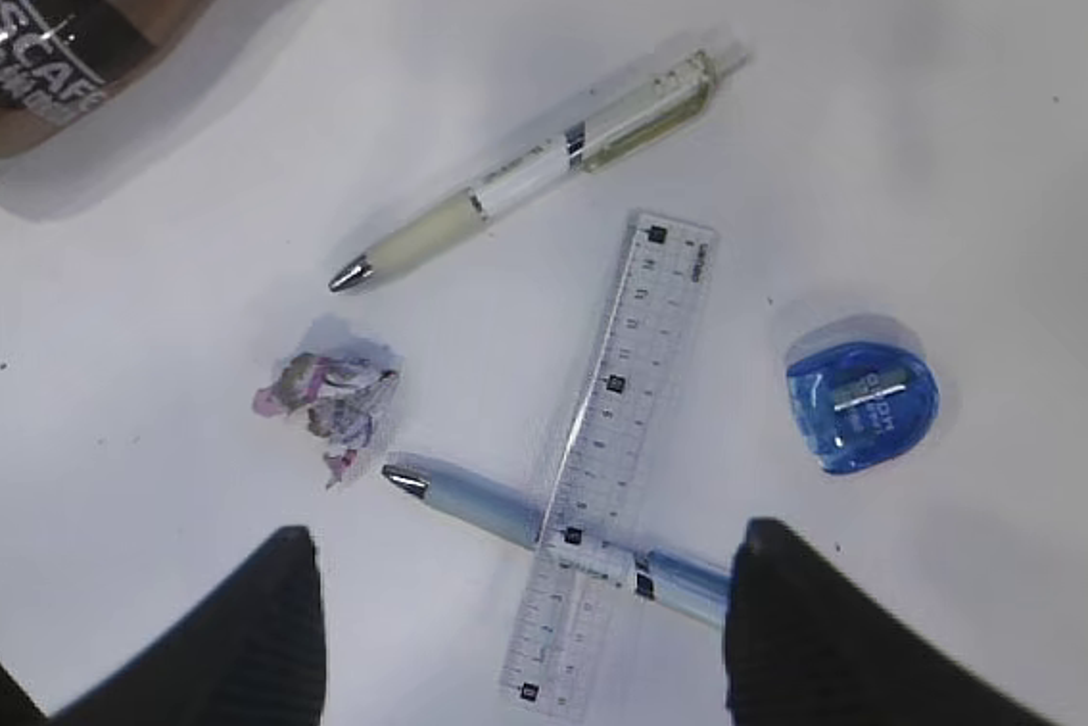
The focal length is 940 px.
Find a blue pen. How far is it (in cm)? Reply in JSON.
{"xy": [469, 496], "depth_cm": 30.2}
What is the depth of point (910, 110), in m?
0.298
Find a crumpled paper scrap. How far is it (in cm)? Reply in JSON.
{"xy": [327, 394], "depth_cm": 28.8}
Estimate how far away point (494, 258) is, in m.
0.306
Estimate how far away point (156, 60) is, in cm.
29.0
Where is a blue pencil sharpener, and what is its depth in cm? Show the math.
Position in the image: (860, 398)
Endpoints: (799, 426), (931, 374)
Apparent size = √((931 - 799)² + (426 - 374)²) = 142 px
Real size ≈ 4.2 cm
Distance from the camera = focal length × real size / apparent size = 940 × 4.2 / 142 = 27.8 cm
